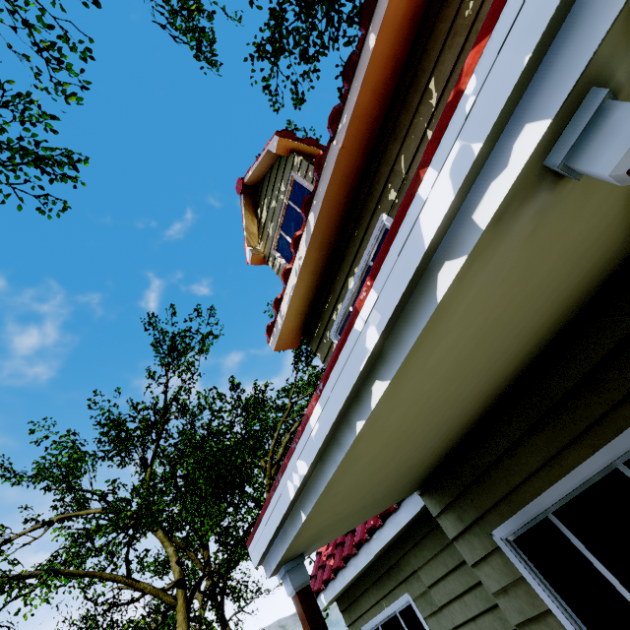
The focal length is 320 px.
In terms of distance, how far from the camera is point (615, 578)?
2334 millimetres

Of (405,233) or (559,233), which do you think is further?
(559,233)

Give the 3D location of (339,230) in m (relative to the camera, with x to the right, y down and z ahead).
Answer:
(0.35, -1.22, 4.56)

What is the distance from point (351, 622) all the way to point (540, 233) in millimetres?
8225

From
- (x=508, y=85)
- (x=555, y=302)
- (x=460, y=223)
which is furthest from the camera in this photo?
(x=555, y=302)

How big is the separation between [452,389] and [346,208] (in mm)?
3148

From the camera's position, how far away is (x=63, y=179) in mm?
8133

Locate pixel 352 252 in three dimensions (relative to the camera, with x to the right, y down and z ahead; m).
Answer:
(0.53, -0.87, 4.41)

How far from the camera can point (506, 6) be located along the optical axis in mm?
886

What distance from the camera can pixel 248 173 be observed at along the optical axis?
6.41 m

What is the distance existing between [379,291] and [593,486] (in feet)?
8.50

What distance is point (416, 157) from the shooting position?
11.5ft

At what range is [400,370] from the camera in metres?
1.37

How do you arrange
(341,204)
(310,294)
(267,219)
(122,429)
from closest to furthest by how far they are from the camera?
1. (341,204)
2. (310,294)
3. (267,219)
4. (122,429)

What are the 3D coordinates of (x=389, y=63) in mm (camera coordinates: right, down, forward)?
(820, -2774, 3475)

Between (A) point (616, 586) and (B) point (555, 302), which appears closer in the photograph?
(B) point (555, 302)

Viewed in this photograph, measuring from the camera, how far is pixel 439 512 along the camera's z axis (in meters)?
3.50

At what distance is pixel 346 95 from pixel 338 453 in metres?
3.83

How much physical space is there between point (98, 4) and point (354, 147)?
9.13 meters

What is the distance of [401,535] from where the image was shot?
16.8 feet

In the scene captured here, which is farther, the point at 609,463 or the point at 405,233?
the point at 609,463

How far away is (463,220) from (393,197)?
116 inches

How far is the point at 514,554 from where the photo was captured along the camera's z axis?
2871 mm
